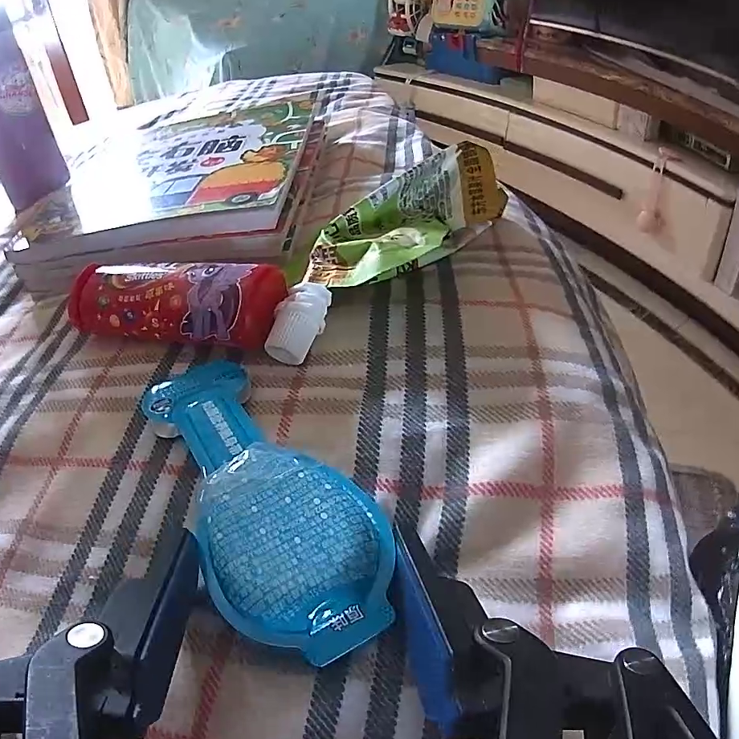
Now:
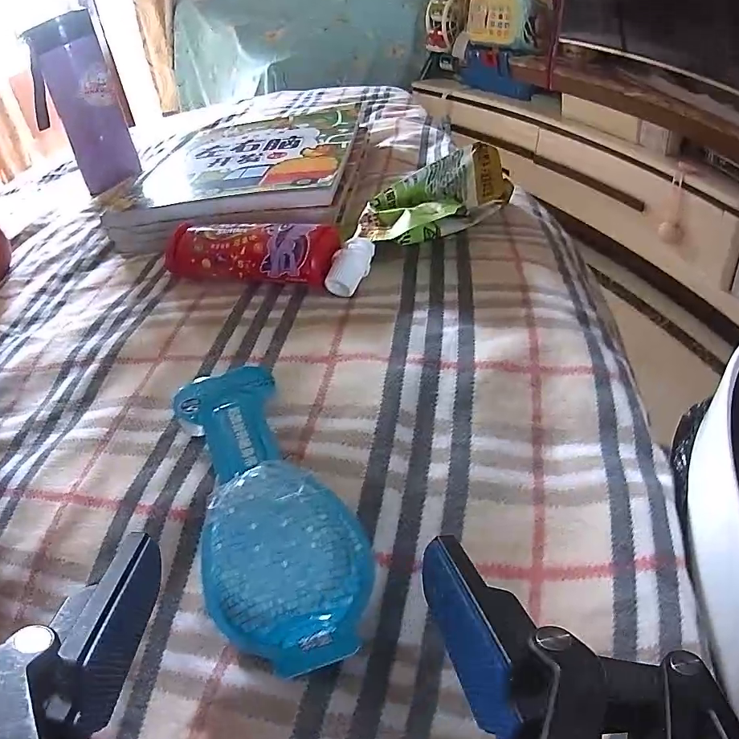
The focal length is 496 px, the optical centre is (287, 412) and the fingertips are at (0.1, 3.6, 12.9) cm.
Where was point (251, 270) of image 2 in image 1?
[168, 331]
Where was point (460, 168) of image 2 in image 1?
[441, 175]
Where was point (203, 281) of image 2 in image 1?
[115, 340]
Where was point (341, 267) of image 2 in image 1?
[286, 325]
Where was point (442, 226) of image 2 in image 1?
[420, 259]
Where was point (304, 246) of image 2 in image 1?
[235, 299]
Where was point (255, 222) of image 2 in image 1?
[176, 261]
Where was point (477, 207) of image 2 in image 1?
[465, 228]
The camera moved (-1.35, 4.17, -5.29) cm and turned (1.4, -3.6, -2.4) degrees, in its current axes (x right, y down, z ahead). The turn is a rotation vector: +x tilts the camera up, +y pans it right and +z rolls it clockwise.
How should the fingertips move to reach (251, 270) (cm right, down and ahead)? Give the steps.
In image 1: (168, 331)
Lens distortion: small
With the camera's turn undone = (168, 331) rotated by (-1.4, 3.6, 2.4) degrees = (204, 340)
Disparity in y = 340 - 270 = 70 px
Pixels from centre = 340 - 412 = -72 px
Depth = (focal length × move down - pixels from centre × move ahead) / disparity = (496 × 4.17 - (-72) × (-5.29)) / 70 = (2068.32 - 380.88) / 70 = 1687.44 / 70 = 24.1 cm
Right of the camera ≈ -1.8 cm
Down from the camera ≈ -7.1 cm
From the fingertips = (right, down, depth) - fingertips = (-1.8, -7.1, 24.1) - (0.1, 3.6, 12.9) = (-1.9, -10.7, 11.2) cm
If I closed now, would that point be between the fingertips? no
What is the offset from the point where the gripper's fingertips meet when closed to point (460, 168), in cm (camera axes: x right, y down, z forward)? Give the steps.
In image 1: (441, 175)
Lens distortion: too large to triangulate
Depth by eye ≈ 24.8 cm
Right of the camera ≈ 10.0 cm
Down from the camera ≈ -14.1 cm
From the fingertips = (right, down, depth) - fingertips = (10.0, -14.1, 24.8) - (0.1, 3.6, 12.9) = (9.9, -17.7, 11.9) cm
If I closed now, would that point be between the fingertips? no
